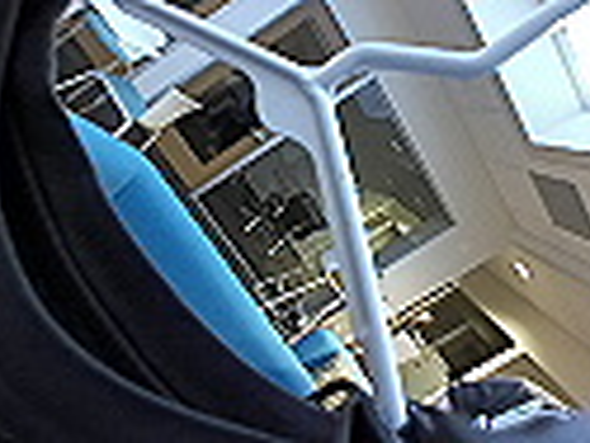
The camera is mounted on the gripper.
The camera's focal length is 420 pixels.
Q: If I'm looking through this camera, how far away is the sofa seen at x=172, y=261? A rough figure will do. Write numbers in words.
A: Four feet
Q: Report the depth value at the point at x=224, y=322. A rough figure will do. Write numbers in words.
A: Four feet
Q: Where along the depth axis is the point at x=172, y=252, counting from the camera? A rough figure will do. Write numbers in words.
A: Four feet
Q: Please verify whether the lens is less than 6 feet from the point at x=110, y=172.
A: Yes
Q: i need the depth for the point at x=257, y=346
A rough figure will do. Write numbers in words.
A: Four feet
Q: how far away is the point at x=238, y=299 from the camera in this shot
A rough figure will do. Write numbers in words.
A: Four feet
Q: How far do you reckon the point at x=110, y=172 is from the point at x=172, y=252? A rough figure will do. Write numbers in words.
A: One foot
